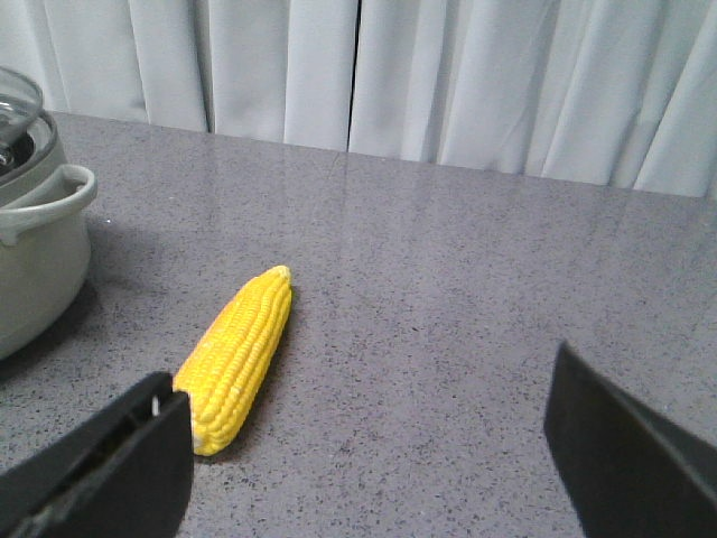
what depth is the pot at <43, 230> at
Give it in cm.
35.9
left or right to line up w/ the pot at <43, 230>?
left
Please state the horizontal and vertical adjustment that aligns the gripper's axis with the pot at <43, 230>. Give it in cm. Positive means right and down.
-20.6, 3.9
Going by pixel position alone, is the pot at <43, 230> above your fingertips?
yes
